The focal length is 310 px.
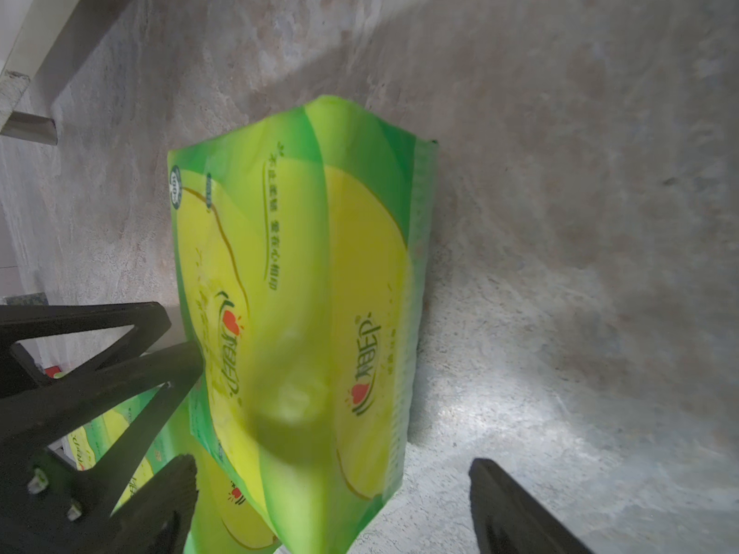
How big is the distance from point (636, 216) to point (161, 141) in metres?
0.276

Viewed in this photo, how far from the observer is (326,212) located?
8.6cm

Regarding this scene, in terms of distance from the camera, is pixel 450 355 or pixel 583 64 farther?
pixel 450 355

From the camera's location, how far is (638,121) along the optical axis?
0.106 meters

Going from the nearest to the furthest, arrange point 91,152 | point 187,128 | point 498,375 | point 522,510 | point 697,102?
point 522,510 < point 697,102 < point 498,375 < point 187,128 < point 91,152

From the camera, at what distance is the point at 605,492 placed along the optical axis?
0.121m

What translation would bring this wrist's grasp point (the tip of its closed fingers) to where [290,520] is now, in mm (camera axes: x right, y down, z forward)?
(-16, 25, 12)

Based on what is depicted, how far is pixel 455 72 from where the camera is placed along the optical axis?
126 mm

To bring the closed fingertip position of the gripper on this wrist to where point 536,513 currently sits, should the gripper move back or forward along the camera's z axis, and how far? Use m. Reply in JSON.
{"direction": "back", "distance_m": 0.019}

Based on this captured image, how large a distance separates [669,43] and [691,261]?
0.057m

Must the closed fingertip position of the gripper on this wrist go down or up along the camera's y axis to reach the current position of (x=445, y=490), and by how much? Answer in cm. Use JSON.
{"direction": "down", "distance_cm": 4.0}

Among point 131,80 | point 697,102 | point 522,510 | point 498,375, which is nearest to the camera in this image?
point 522,510

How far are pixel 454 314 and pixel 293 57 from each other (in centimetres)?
14.1

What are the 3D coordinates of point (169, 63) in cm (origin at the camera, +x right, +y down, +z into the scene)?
(-13.9, -13.8, 20.5)

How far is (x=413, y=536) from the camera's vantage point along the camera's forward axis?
0.528 feet

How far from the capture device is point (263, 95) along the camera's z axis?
170 millimetres

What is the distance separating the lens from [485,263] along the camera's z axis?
13.0 cm

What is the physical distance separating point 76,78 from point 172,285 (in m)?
0.221

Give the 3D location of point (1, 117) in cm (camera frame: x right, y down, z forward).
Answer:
(-32.1, -13.1, 23.8)

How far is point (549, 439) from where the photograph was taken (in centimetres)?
12.7

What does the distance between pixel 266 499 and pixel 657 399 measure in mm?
137

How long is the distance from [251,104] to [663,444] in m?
0.226

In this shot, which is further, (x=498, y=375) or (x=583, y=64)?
(x=498, y=375)

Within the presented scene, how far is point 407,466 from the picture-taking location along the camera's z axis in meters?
0.157

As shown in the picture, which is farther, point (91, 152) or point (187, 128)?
point (91, 152)

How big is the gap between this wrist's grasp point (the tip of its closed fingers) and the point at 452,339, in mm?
73

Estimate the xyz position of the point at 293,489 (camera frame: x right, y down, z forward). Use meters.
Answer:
(-0.026, 0.068, 0.101)
